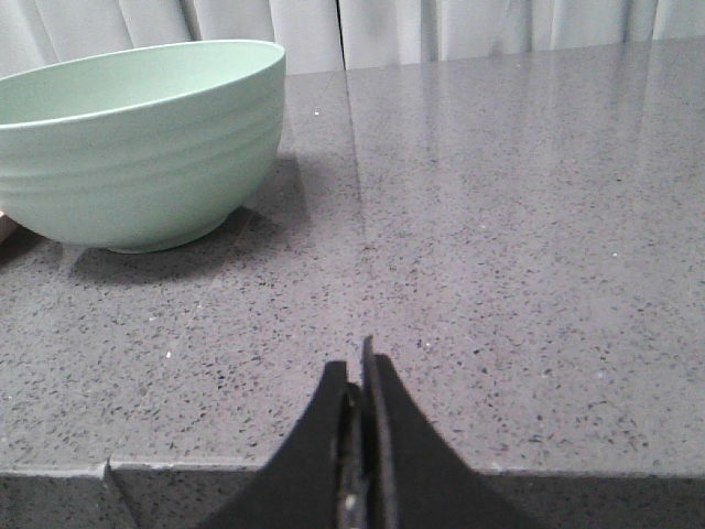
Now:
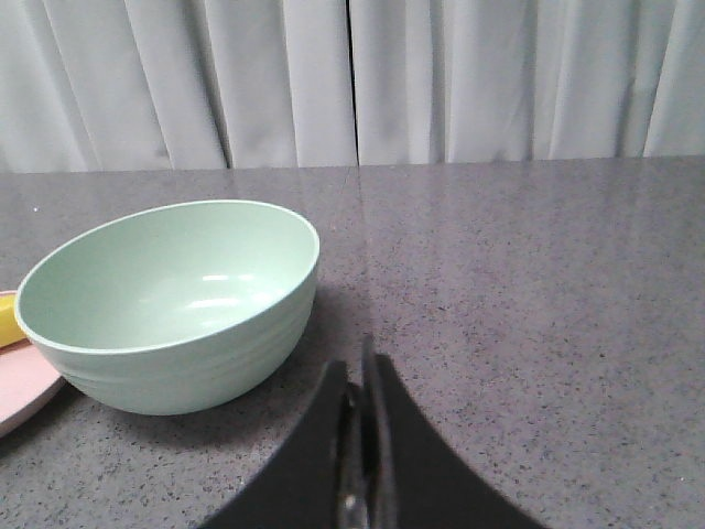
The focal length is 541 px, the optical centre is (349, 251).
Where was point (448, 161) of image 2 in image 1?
[442, 59]
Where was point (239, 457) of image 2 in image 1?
[198, 287]
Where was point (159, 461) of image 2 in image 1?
[104, 296]
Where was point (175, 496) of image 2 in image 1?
[120, 322]
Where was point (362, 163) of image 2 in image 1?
[349, 67]
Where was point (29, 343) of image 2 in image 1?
out of view
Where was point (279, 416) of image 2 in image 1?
[246, 252]
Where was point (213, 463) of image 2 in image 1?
[167, 293]
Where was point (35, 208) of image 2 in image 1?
out of view
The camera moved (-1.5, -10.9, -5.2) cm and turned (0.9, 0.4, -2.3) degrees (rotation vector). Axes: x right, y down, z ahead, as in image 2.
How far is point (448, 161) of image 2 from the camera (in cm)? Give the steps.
In image 1: (442, 59)
Lens distortion: small
Without the rotation = (442, 59) rotated by (-0.9, -0.4, 2.3) degrees = (445, 73)
Disparity in y = 73 - 161 = -88 px
Pixels from centre = 73 - 251 = -178 px
Depth = (focal length * move down - pixels from centre * move ahead) / disparity = (541 * (-10.9) - (-178) * (-5.2)) / (-88) = (-5896.9 - 925.6) / (-88) = -6822.5 / (-88) = 77.5 cm
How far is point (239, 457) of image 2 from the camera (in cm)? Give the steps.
In image 1: (198, 287)
Lens distortion: small
Without the rotation = (198, 287) rotated by (-0.9, -0.4, 2.3) degrees = (192, 289)
Disparity in y = 289 - 457 = -168 px
Pixels from centre = 289 - 251 = 38 px
Depth = (focal length * move down - pixels from centre * move ahead) / disparity = (541 * (-10.9) - 38 * (-5.2)) / (-168) = (-5896.9 - (-197.6)) / (-168) = -5699.3 / (-168) = 33.9 cm
